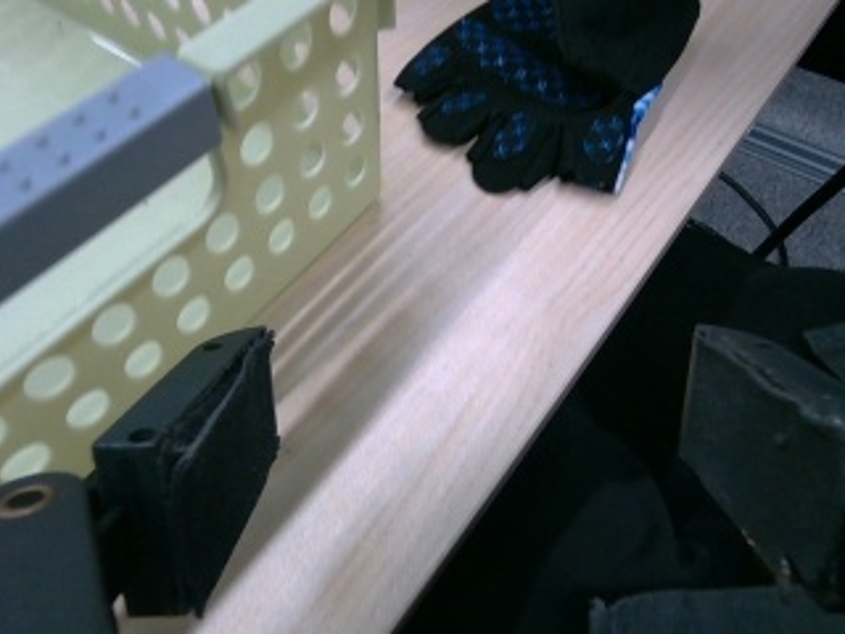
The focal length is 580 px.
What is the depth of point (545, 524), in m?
0.192
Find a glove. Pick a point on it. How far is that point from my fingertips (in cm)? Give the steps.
Where the fingertips would meet: at (484, 355), depth ≈ 11.4 cm
Glove: at (550, 112), depth ≈ 19.8 cm
Ahead = object depth − fingertip depth = 19.8 − 11.4 = 8.4 cm
Right of the fingertips ≈ 3.0 cm
Down from the fingertips ≈ -7.9 cm
Distance = √(ahead² + right² + down²) = √(8.4² + 3.0² + (-7.9)²) = 11.9 cm
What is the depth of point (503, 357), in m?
0.157
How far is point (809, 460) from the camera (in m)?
0.068
